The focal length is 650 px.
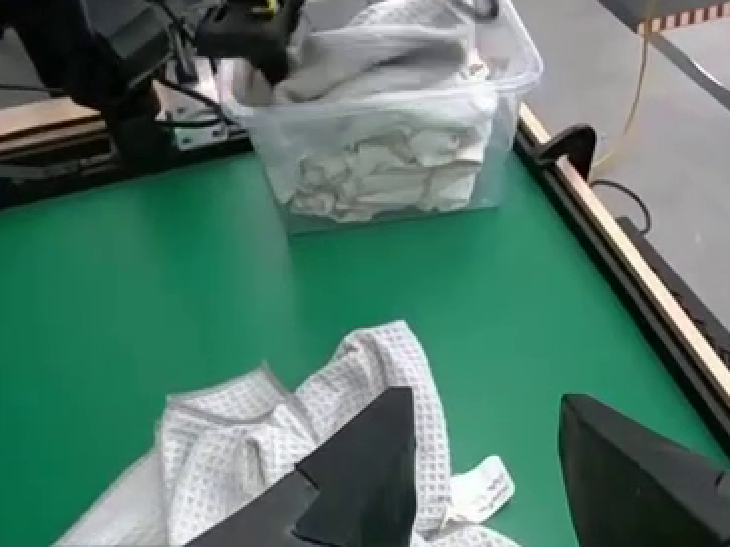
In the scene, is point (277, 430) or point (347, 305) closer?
point (277, 430)

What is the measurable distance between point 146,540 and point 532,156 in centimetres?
48.0

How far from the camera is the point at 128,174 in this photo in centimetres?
69.5

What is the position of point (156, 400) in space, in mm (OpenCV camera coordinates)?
(-162, 101, 517)

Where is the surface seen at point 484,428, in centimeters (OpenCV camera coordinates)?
(9.0, 11.7, 47.1)

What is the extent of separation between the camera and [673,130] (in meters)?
2.05

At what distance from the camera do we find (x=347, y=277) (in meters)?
0.58

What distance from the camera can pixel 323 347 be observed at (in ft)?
1.76

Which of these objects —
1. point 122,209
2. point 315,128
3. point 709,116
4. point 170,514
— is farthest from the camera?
point 709,116

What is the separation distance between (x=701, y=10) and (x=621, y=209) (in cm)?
129.3

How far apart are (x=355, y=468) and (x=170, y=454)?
40.9 cm

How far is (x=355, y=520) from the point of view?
0.06 meters

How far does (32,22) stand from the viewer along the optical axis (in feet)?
1.95

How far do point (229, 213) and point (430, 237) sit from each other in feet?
0.66

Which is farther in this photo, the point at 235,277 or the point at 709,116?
the point at 709,116

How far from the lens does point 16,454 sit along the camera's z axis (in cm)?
49.6

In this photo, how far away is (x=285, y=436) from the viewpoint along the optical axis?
0.44 meters

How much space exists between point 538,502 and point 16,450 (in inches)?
15.21

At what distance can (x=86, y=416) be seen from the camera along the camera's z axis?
1.682 ft

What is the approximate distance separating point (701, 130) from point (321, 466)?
231.7cm

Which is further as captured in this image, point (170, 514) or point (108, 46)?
point (108, 46)

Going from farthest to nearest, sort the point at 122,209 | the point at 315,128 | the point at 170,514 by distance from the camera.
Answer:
the point at 122,209, the point at 315,128, the point at 170,514

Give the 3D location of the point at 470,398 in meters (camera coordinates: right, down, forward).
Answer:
(0.083, 0.097, 0.490)
